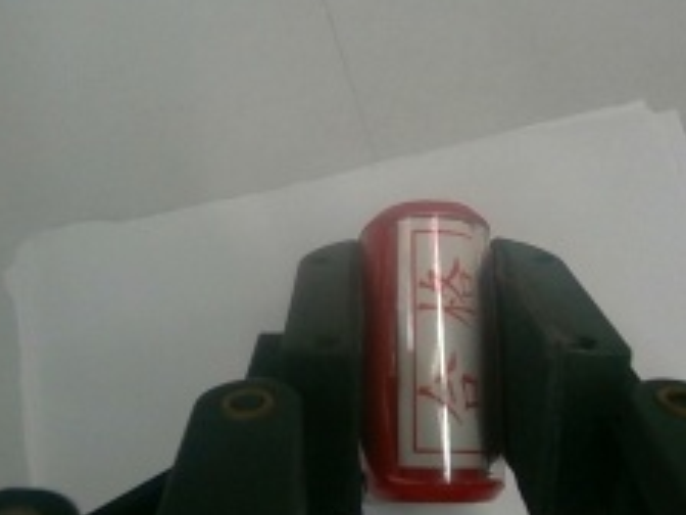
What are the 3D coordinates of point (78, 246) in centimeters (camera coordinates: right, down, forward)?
(-5.8, -0.2, 14.9)

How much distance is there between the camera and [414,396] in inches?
3.39

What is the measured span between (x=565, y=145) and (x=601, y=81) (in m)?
0.02

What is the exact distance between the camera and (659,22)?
16.2 cm

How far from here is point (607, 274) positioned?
0.14 m

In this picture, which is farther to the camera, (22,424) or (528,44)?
(528,44)

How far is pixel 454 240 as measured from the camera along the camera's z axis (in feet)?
0.31

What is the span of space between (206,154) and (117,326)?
0.143 ft

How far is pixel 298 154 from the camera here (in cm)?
15.5

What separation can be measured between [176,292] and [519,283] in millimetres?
83

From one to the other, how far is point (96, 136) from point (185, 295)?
4.6 centimetres

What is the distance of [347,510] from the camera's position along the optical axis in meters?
0.08

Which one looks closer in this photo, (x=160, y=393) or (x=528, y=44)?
(x=160, y=393)

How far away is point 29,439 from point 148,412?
0.082 feet

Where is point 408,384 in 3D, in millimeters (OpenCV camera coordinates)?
(9, 17, 87)

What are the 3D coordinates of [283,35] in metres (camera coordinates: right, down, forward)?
(-0.015, -0.055, 0.165)

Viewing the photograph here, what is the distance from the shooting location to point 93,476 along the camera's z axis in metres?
0.14

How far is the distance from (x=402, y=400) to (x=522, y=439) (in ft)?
0.05

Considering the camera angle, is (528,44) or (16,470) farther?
(528,44)

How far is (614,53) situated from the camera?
0.16 m

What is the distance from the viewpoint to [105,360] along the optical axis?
0.14 metres
